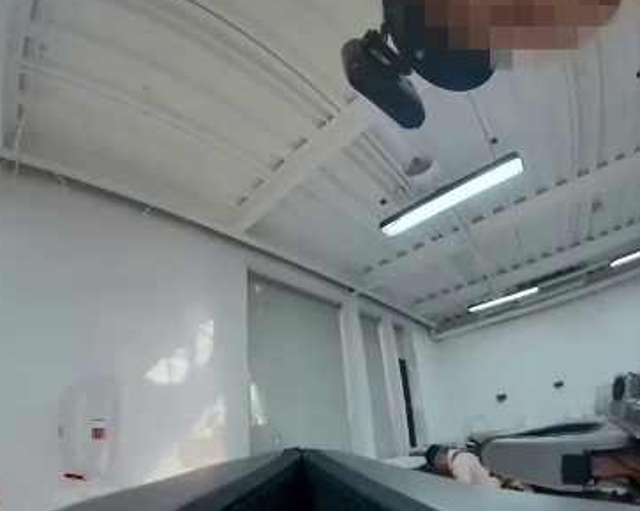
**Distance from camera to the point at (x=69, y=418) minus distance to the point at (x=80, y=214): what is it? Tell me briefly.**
Approximately -0.73 m.

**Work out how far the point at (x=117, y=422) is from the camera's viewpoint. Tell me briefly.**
Maybe 1.08 m.

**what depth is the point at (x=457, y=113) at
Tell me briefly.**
Estimated at 1.76 m.

